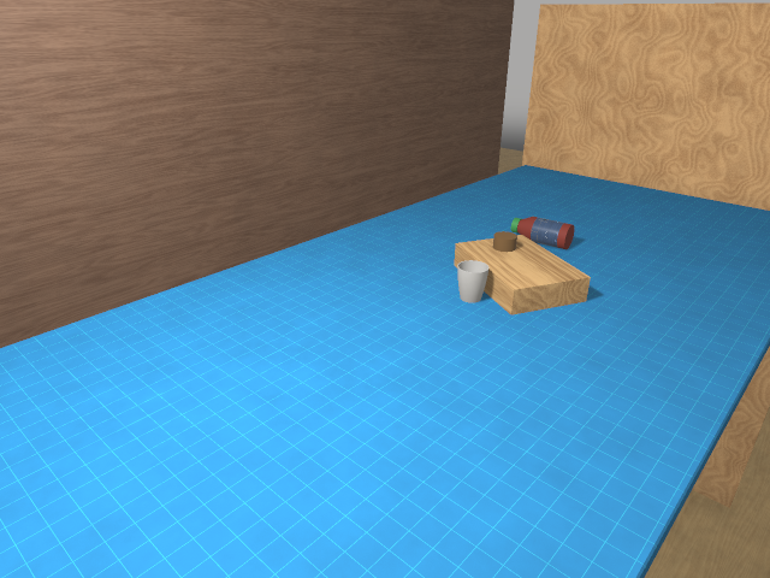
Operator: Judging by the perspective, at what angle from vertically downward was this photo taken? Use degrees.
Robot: Roughly 64°
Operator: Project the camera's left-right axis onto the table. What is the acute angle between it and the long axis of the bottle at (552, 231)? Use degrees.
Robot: Roughly 37°
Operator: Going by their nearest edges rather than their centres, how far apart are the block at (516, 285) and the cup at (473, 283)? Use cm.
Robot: Roughly 0.9 centimetres
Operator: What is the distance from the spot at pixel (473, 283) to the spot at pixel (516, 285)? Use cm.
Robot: Roughly 6.5 centimetres
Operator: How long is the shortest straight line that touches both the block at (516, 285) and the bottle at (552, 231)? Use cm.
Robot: Roughly 6.5 centimetres
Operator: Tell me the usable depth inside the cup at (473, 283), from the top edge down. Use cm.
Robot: Roughly 5.1 centimetres
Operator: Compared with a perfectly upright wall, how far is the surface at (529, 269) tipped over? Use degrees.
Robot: Roughly 90°
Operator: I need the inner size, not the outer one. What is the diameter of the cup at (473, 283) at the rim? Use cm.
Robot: Roughly 4.6 centimetres
